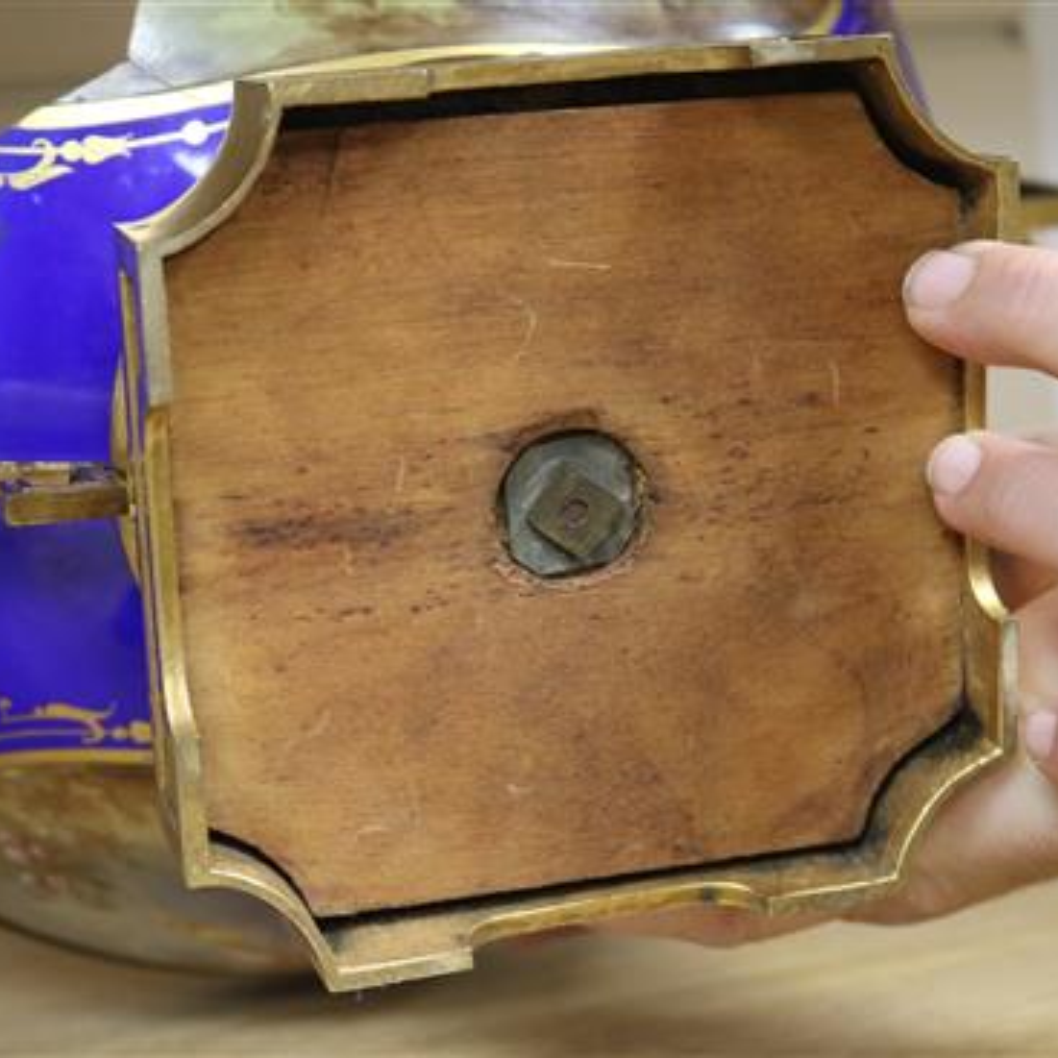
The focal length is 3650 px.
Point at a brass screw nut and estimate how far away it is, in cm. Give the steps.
Position in the image: (572, 503)
Edges: (523, 566), (615, 442)
Size in pixels = √((615 − 523)² + (566 − 442)²) = 154 px
Real size ≈ 2.4 cm
Depth = focal length × real size / size in pixels = 3650 × 2.4 / 154 = 56.9 cm
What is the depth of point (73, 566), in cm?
60.8
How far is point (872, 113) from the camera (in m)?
0.559
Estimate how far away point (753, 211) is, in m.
0.557
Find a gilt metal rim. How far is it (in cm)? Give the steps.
Position in the image: (563, 903)
Edges: (407, 73), (624, 912)
Size in pixels = √((624 − 407)² + (912 − 73)²) = 867 px
Real size ≈ 13.3 cm
Depth = focal length × real size / size in pixels = 3650 × 13.3 / 867 = 56.0 cm
